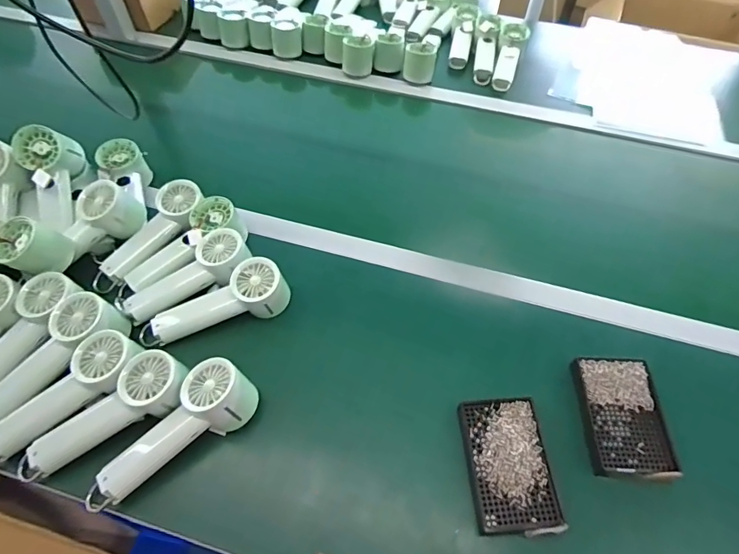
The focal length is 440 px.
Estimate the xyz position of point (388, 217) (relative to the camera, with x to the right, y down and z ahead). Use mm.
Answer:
(48, -151, 1112)

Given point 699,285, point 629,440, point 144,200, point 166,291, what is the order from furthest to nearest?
point 699,285
point 144,200
point 166,291
point 629,440

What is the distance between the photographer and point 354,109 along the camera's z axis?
105.2cm

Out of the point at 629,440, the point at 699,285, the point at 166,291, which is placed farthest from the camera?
the point at 699,285

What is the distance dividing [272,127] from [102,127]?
48.7cm

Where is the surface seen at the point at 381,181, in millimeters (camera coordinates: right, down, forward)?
(31, -234, 1083)

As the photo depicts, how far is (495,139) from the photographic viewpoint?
41.12 inches

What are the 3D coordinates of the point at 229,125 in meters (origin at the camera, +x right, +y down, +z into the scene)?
(-0.344, -0.375, 1.109)

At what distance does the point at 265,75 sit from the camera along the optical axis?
3.666ft

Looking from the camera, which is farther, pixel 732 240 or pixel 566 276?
pixel 566 276

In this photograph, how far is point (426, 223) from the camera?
113.4cm

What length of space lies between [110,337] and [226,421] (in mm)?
169

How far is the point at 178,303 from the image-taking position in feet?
1.989

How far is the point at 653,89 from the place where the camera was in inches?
42.18

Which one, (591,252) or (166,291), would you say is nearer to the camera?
(166,291)

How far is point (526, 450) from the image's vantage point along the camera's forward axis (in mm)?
491

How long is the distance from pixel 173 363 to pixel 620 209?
3.412ft

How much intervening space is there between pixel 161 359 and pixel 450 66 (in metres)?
0.870

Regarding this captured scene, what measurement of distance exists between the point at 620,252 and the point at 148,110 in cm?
128.1

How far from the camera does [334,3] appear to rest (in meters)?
1.146

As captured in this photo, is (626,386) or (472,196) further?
(472,196)

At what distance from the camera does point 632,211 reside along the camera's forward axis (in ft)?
3.452

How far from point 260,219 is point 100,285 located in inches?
9.47
